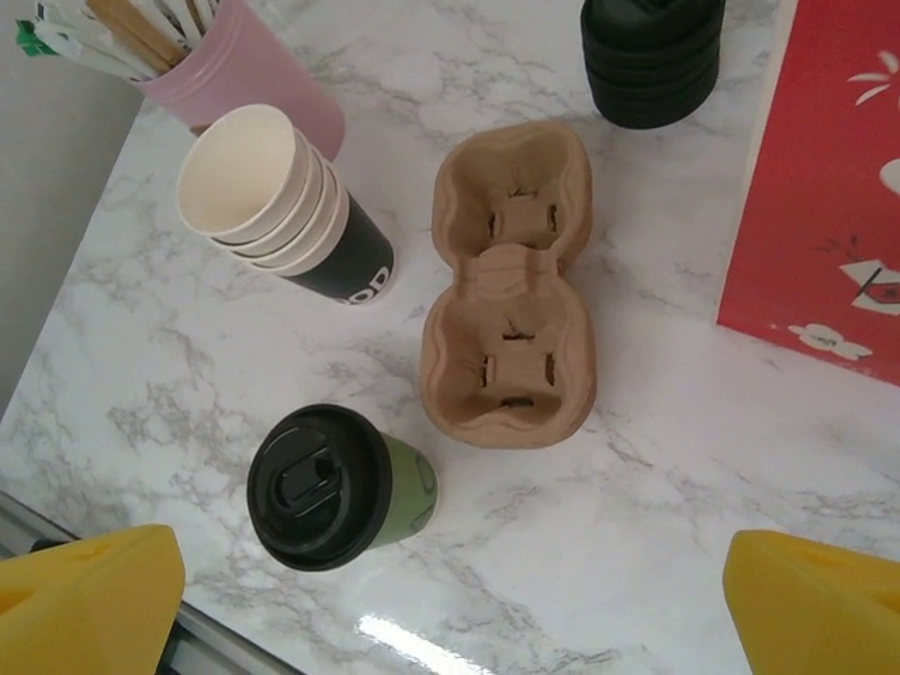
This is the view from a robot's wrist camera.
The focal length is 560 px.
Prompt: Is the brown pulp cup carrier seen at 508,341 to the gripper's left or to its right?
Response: Should be right.

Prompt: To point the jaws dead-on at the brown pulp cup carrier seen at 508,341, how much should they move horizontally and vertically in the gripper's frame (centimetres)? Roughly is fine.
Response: Go 4 centimetres to the right and 8 centimetres down.

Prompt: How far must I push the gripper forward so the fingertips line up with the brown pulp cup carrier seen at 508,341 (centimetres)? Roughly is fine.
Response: That'd be 27 centimetres.

